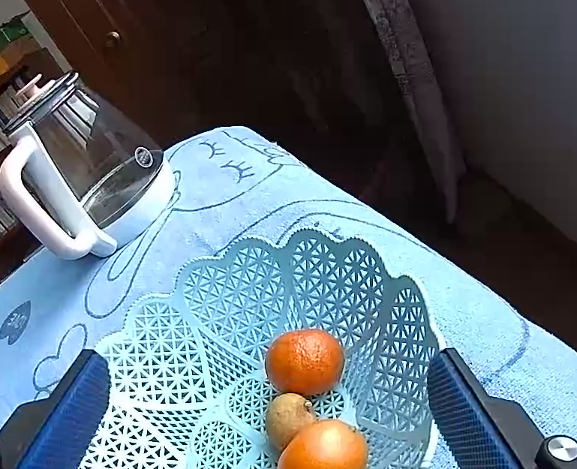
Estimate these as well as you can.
For this image, determine the depth of the point at (420, 337). Round it. around 18 cm
For this image, determine the depth of the point at (290, 297). Round it. around 27 cm
For this image, determine the depth of the point at (266, 450). Round it. around 22 cm
For this image, determine the depth of the point at (190, 124). Round it. around 190 cm
For this image, determine the depth of the point at (505, 67). Round it. around 78 cm
For this image, determine the depth of the point at (420, 118). Round it. around 108 cm
does the camera sit more than 60 cm from the point at (435, 62)
Write 1 for yes and 0 for no. 1
